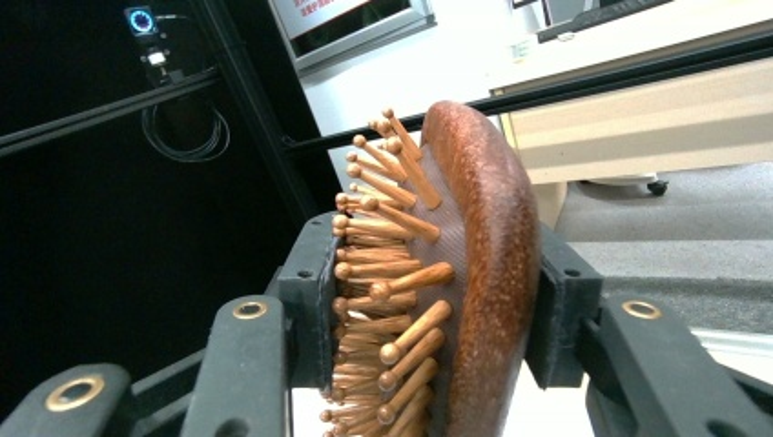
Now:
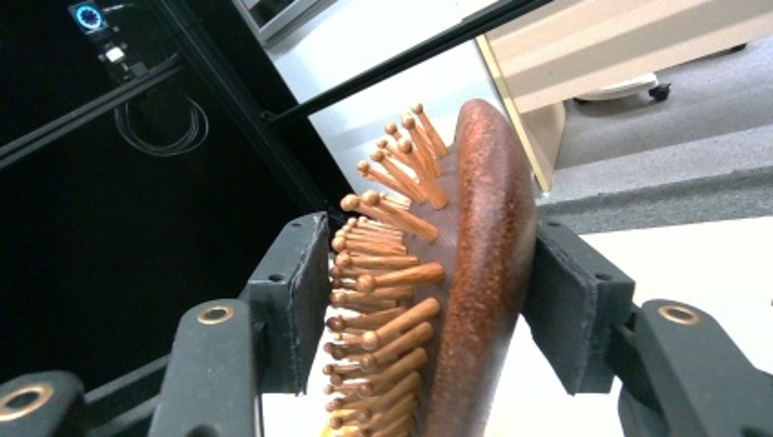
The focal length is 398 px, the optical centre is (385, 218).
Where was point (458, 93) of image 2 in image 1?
hidden
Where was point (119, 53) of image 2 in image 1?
[161, 58]
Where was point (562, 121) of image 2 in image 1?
[563, 195]
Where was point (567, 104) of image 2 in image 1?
[570, 182]
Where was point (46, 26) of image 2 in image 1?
[99, 22]
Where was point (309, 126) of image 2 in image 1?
[327, 160]
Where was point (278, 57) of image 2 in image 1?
[309, 86]
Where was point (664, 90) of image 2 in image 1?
[662, 186]
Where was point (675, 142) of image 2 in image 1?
[667, 239]
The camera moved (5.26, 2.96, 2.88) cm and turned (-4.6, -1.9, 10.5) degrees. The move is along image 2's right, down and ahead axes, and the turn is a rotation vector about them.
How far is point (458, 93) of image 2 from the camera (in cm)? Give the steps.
Same point in image 1: hidden, so can't triangulate
Depth by eye: about 130.7 cm
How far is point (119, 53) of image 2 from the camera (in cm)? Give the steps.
Same point in image 1: (161, 58)
Lens distortion: small
Without the rotation = (161, 58) rotated by (4.6, 1.9, -10.5) degrees = (143, 67)
Parallax in x = 143 - 119 = 24 px
Pixels from centre = 143 - 385 = -242 px
Depth = (focal length * move right - pixels from centre * move ahead) / parallax = (398 * 5.26 - (-242) * 2.88) / 24 = (2093.48 - (-696.96)) / 24 = 2790.44 / 24 = 116.3 cm
